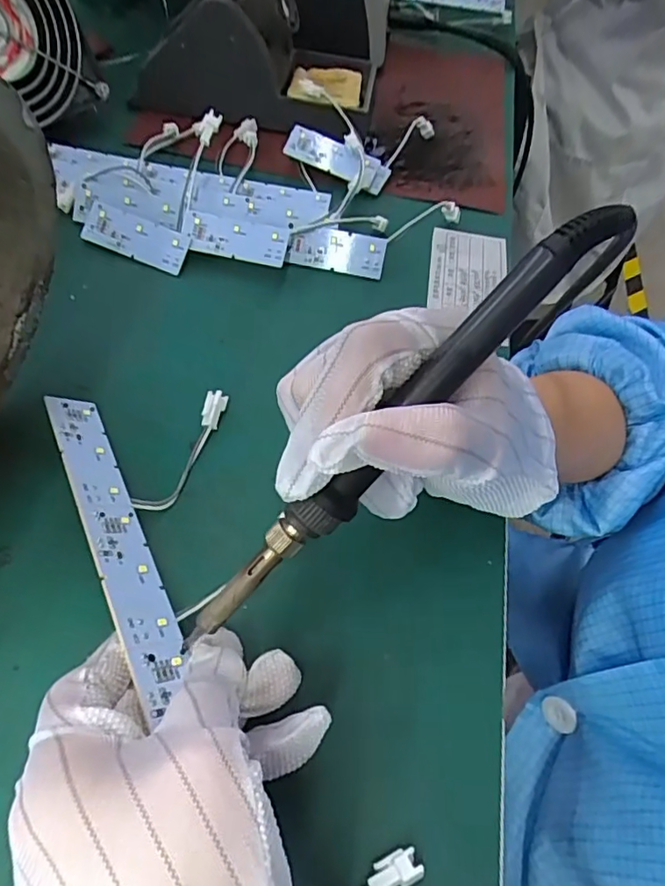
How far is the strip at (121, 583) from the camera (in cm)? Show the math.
Opposite edges: (55, 396), (161, 718)
Real span ≈ 14.1 cm
Apparent span = sqrt((161 - 55)^2 + (718 - 396)^2) = 339 px
Focal length ≈ 570 px
Distance from the camera = focal length * real span / apparent span = 570 * 14.1 / 339 = 23.7 cm
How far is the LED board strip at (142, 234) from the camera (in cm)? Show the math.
Opposite edges: (86, 218), (185, 257)
Real span ≈ 6.5 cm
Apparent span = sqrt((185 - 86)^2 + (257 - 218)^2) = 106 px
Distance from the camera = focal length * real span / apparent span = 570 * 6.5 / 106 = 35.0 cm
